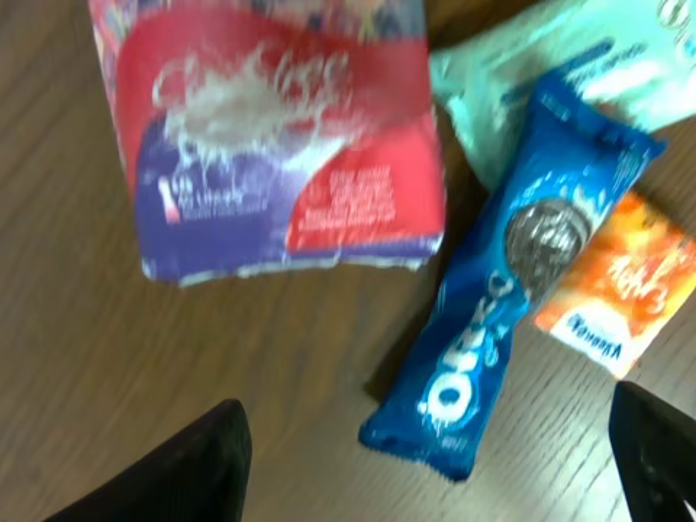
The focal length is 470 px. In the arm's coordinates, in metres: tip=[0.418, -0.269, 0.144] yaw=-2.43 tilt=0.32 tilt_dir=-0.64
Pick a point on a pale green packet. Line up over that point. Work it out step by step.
Pale green packet: at (654, 57)
Going straight down, the gripper lands at: (436, 300)
Offset right in the picture ≈ 0.088 m
Offset up in the picture ≈ 0.106 m
Picture right, in the arm's axes = (cos(yaw), sin(yaw)) = (cos(-2.43), sin(-2.43)) = (-0.757, -0.653)
Picture up, in the arm's axes = (-sin(yaw), cos(yaw)) = (0.653, -0.757)
Move = offset right · picture right + offset up · picture up = 0.088 · (-0.757, -0.653) + 0.106 · (0.653, -0.757) = (0.003, -0.138) m
New position = tip + move = (0.418, -0.269) + (0.003, -0.138) = (0.421, -0.407) m
Distance to move = √(0.003² + (-0.138)²) = 0.138 m
Lined up before the move (within 0.02 m)? 0.138 ≥ 0.02, so no
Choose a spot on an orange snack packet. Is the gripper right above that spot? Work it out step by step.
Orange snack packet: at (634, 276)
Going straight down, the gripper lands at: (436, 300)
Offset right in the picture ≈ 0.088 m
Offset up in the picture ≈ 0.015 m
Picture right, in the arm's axes = (cos(yaw), sin(yaw)) = (cos(-2.43), sin(-2.43)) = (-0.757, -0.653)
Picture up, in the arm's axes = (-sin(yaw), cos(yaw)) = (0.653, -0.757)
Move = offset right · picture right + offset up · picture up = 0.088 · (-0.757, -0.653) + 0.015 · (0.653, -0.757) = (-0.057, -0.069) m
New position = tip + move = (0.418, -0.269) + (-0.057, -0.069) = (0.361, -0.338) m
Distance to move = √((-0.057)² + (-0.069)²) = 0.089 m
Lined up (within 0.02 m)? 0.089 ≥ 0.02, so no
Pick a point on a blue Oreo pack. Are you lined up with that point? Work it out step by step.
Blue Oreo pack: at (583, 160)
Going straight down, the gripper lands at: (436, 300)
Offset right in the picture ≈ 0.061 m
Offset up in the picture ≈ 0.065 m
Picture right, in the arm's axes = (cos(yaw), sin(yaw)) = (cos(-2.43), sin(-2.43)) = (-0.757, -0.653)
Picture up, in the arm's axes = (-sin(yaw), cos(yaw)) = (0.653, -0.757)
Move = offset right · picture right + offset up · picture up = 0.061 · (-0.757, -0.653) + 0.065 · (0.653, -0.757) = (-0.004, -0.089) m
New position = tip + move = (0.418, -0.269) + (-0.004, -0.089) = (0.414, -0.358) m
Distance to move = √((-0.004)² + (-0.089)²) = 0.089 m
Lined up (within 0.02 m)? 0.089 ≥ 0.02, so no
